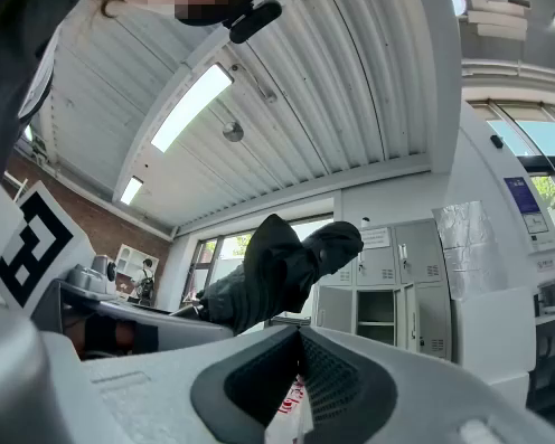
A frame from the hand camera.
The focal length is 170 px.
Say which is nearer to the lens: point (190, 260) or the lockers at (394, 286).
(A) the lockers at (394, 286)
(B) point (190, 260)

A

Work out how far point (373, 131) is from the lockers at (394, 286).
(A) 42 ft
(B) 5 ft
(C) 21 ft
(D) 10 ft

B

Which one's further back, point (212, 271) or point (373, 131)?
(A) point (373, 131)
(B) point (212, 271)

B

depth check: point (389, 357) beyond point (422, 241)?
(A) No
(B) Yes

A

